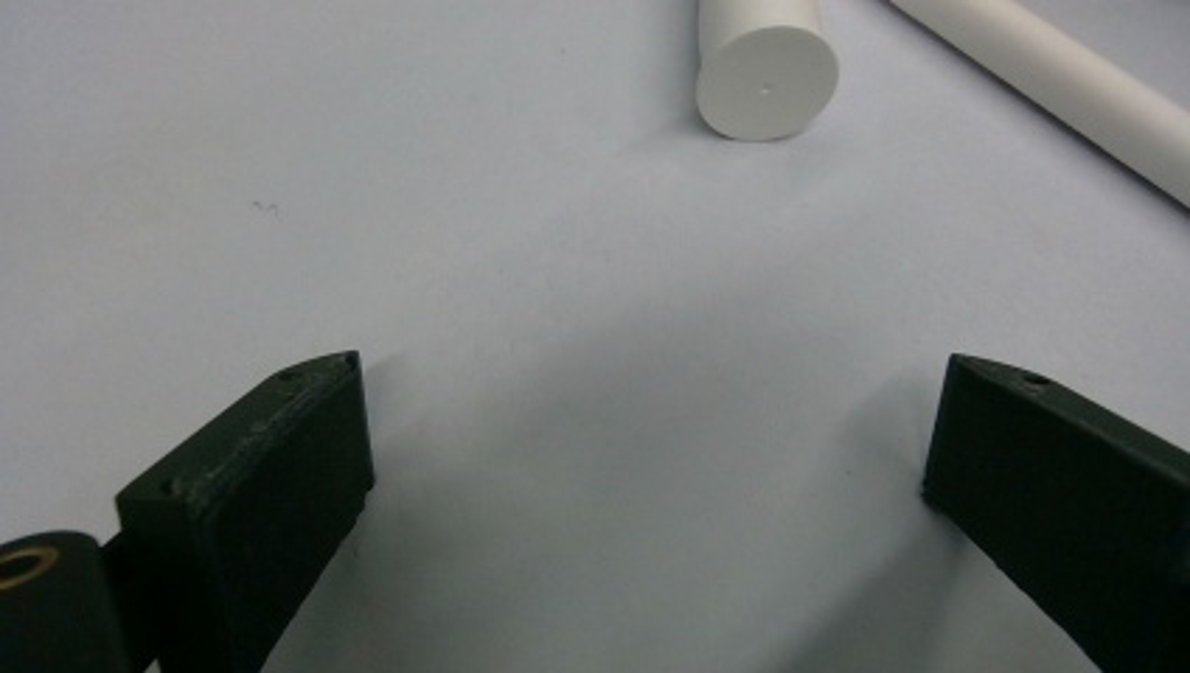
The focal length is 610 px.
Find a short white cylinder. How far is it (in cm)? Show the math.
Position in the image: (764, 71)
Edge pixels: (700, 71), (837, 71)
Size in the image = 837 - 700 = 137 px
Physical size: about 2.6 cm
Depth = focal length * physical size / size in the image = 610 * 2.6 / 137 = 11.6 cm
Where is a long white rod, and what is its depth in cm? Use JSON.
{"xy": [1053, 85], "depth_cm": 12.6}
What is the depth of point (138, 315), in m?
0.11
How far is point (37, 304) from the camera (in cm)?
11.4
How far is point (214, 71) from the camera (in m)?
0.14
